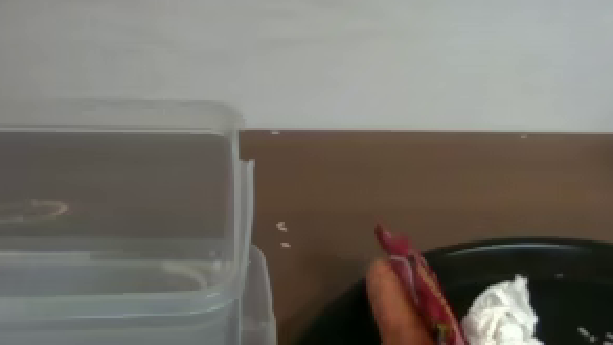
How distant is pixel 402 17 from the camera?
0.60 metres

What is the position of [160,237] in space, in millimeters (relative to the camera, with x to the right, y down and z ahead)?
(-91, 41, 427)

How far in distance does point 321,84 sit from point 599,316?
32.4 centimetres

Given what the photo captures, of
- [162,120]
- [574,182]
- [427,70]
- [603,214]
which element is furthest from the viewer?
[427,70]

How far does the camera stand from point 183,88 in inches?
24.04

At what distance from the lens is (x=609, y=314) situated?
0.40 meters

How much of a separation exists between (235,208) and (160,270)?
0.12 meters

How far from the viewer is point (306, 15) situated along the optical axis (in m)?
0.59

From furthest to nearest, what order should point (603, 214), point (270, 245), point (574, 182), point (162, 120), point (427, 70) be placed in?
point (427, 70)
point (574, 182)
point (603, 214)
point (270, 245)
point (162, 120)

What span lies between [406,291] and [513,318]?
59 mm

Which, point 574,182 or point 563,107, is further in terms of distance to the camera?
point 563,107

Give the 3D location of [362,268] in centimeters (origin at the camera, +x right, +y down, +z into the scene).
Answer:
(3.7, 6.3, 43.8)

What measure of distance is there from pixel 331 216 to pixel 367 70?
17.8 centimetres

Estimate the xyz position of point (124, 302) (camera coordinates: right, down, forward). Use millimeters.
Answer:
(-61, 44, 227)

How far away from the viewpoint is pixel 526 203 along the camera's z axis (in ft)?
1.73

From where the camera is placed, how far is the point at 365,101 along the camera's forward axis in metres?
0.63

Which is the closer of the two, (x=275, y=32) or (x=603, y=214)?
(x=603, y=214)

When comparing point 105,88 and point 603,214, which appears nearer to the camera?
point 603,214

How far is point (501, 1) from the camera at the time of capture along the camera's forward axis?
60.3 centimetres

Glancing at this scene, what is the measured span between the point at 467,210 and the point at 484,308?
6.52 inches

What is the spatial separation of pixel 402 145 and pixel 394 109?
0.04 m

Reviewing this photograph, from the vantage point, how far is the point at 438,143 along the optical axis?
0.62m

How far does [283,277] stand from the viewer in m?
0.42
